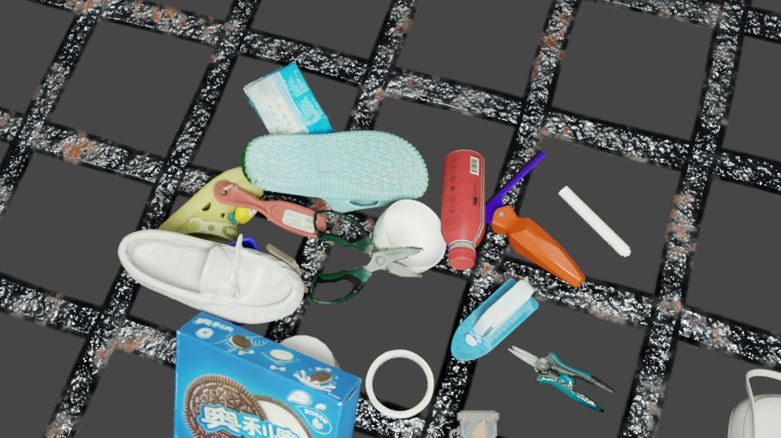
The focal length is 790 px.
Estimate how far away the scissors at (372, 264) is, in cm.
108.1
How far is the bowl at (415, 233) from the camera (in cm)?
111.1
